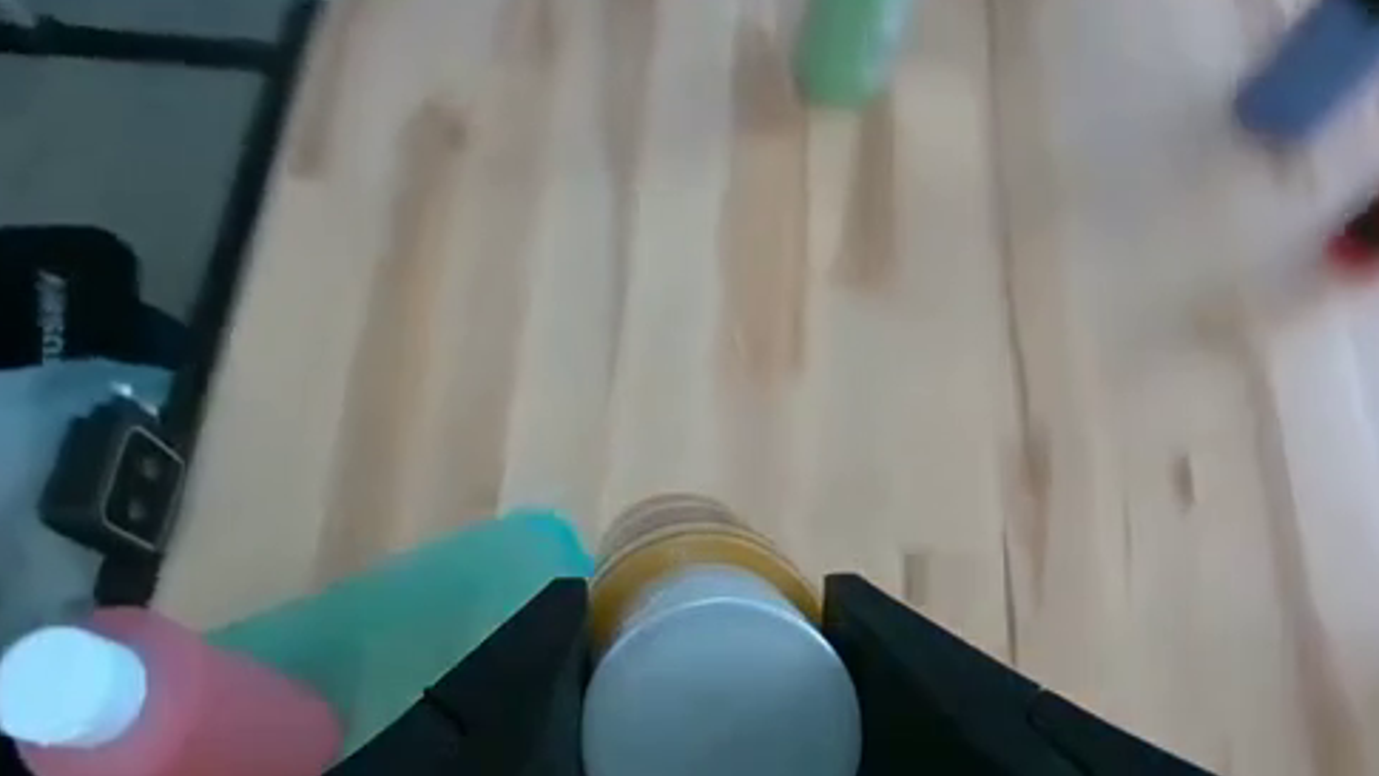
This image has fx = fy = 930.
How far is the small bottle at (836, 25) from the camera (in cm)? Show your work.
Actual size ≈ 4.9 cm
Edge pixels: (802, 17), (898, 41)
Size in pixels = √((898 − 802)² + (41 − 17)²) = 99 px
Depth = focal length × actual size / size in pixels = 930 × 4.9 / 99 = 46.0 cm
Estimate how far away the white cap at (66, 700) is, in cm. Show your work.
Actual size ≈ 2.8 cm
Edge pixels: (66, 626), (66, 746)
Size in pixels = 746 − 626 = 120 px
Depth = focal length × actual size / size in pixels = 930 × 2.8 / 120 = 21.7 cm
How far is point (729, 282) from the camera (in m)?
0.453
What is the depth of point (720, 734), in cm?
8.6
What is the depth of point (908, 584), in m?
0.397
